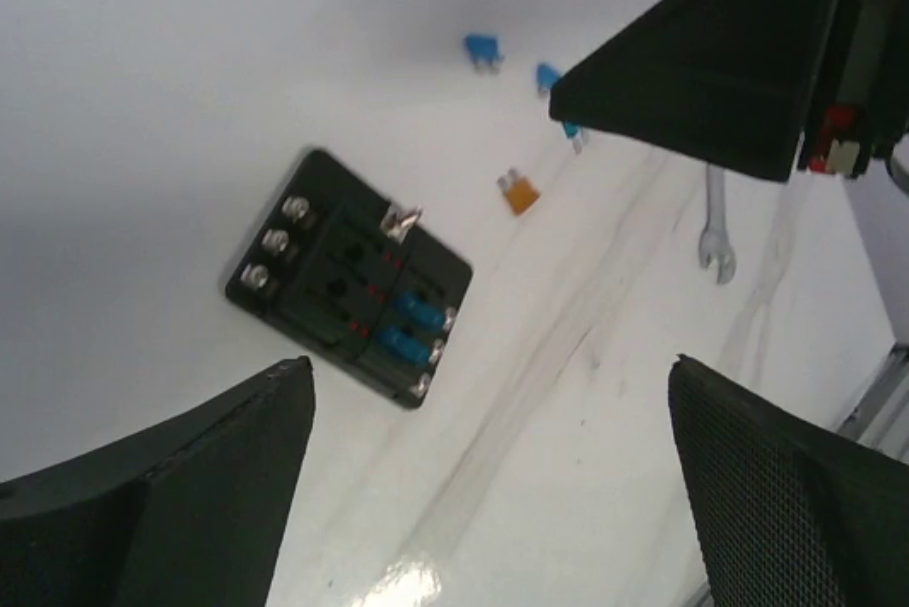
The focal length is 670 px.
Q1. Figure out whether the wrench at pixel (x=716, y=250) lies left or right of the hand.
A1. Right

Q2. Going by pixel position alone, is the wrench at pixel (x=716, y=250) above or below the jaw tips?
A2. Above

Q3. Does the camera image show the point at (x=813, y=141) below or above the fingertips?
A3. Above

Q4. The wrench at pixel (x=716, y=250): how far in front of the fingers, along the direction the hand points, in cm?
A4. 21.2 centimeters

